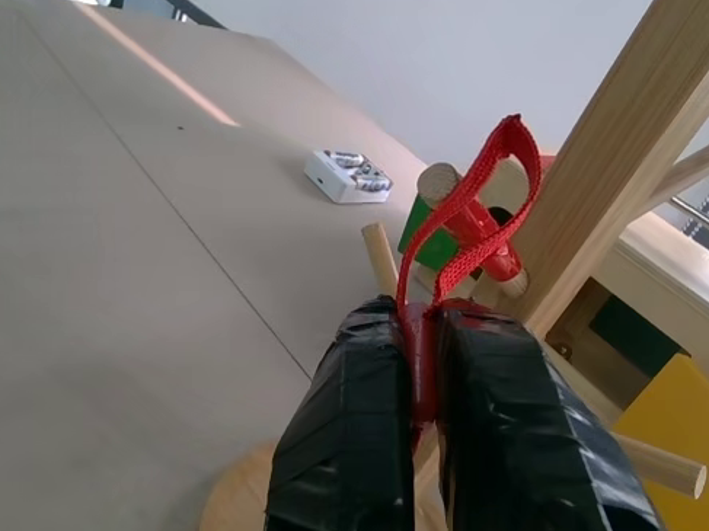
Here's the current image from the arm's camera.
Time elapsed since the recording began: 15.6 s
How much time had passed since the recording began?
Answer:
15.6 s
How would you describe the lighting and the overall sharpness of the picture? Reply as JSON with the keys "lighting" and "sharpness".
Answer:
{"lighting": "indoor light with a bright streak at the upper left", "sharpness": "slightly soft"}
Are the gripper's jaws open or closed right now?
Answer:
Nearly closed, pinching something
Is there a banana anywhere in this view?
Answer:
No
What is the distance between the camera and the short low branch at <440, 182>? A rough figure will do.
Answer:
101 mm
